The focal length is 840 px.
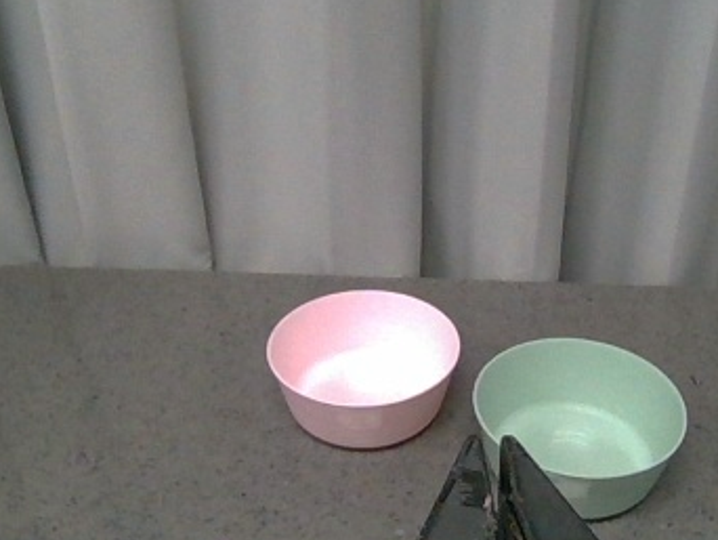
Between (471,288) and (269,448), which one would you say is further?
(471,288)

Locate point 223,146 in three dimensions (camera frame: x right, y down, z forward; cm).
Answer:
(-10.4, -9.6, 65.3)

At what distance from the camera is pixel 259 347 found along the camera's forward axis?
60.6 centimetres

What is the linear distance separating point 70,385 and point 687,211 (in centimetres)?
47.4

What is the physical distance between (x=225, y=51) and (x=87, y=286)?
8.87 inches

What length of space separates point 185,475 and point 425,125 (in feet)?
1.031

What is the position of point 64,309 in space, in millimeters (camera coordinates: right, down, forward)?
(-228, 31, 657)

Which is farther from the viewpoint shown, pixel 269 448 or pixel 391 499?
pixel 269 448

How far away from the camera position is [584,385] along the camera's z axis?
518mm

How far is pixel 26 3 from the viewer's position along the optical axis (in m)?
0.606

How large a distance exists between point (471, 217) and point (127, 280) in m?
0.285

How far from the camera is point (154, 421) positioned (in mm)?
540

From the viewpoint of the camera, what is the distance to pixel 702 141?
61.2 centimetres

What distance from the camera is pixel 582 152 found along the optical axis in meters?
0.651

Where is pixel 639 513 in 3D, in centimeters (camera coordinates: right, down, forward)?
(15.6, 13.5, 45.5)

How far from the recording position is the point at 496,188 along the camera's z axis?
64.5cm

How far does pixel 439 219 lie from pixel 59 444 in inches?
13.01

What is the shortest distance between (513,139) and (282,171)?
0.584ft

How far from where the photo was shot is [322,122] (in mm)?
618

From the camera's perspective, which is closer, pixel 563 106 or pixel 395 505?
pixel 395 505

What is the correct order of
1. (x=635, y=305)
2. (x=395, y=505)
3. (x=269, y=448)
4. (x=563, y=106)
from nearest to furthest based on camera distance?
(x=395, y=505), (x=269, y=448), (x=563, y=106), (x=635, y=305)

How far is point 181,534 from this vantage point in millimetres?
457

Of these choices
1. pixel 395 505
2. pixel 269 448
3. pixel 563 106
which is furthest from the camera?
pixel 563 106
